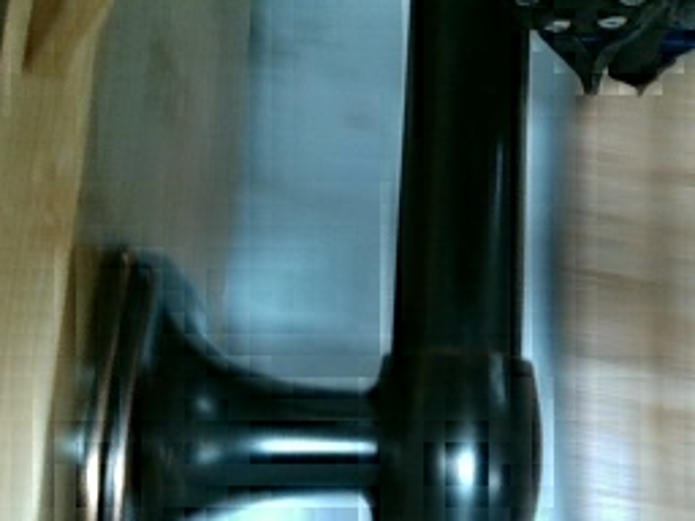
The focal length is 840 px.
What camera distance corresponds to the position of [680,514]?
187 millimetres

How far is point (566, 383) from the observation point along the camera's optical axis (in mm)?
195

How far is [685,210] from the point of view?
0.200 m

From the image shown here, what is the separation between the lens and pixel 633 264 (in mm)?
198

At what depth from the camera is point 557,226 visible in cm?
20.1

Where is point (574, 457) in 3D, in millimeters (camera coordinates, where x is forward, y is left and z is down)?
(191, -52, 46)

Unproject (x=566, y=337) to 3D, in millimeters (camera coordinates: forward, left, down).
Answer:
(196, -52, 19)

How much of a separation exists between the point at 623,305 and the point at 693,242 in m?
0.024

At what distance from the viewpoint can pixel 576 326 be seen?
197 mm

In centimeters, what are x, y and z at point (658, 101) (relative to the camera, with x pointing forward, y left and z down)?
(20.5, -7.9, -4.0)

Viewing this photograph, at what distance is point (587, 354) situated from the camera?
19.5 cm

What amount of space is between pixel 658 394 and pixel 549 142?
0.067 meters

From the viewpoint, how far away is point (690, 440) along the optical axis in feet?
0.623

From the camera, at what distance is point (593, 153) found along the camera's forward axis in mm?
203
